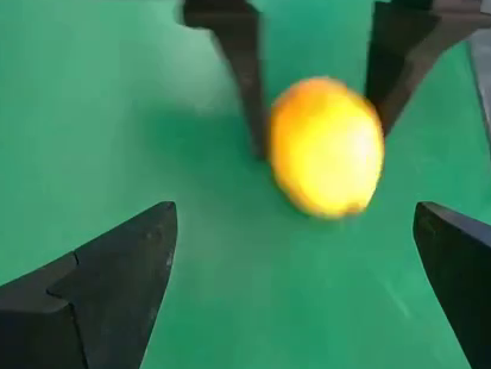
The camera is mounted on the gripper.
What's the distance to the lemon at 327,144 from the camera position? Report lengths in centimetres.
15.5 centimeters.
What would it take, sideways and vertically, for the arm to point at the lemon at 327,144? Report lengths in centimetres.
1.2 centimeters to the right / 0.6 centimeters up.
